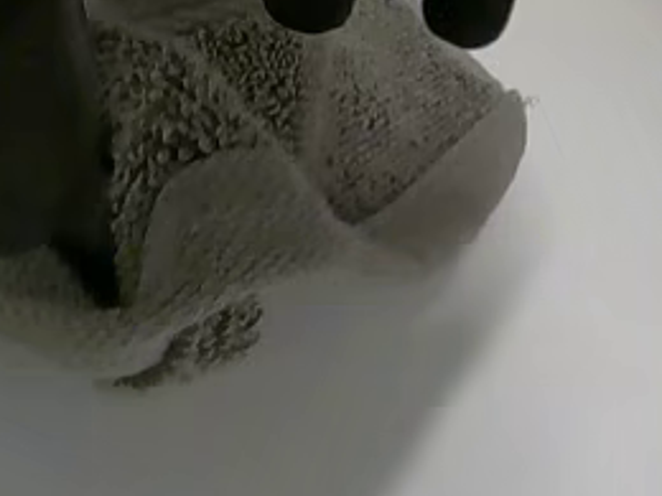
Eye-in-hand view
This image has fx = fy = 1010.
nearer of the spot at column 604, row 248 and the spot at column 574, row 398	the spot at column 574, row 398
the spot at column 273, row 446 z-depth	173 mm
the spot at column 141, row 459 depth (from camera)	156 mm
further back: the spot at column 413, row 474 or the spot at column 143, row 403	the spot at column 413, row 474
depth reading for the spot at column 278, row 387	182 mm
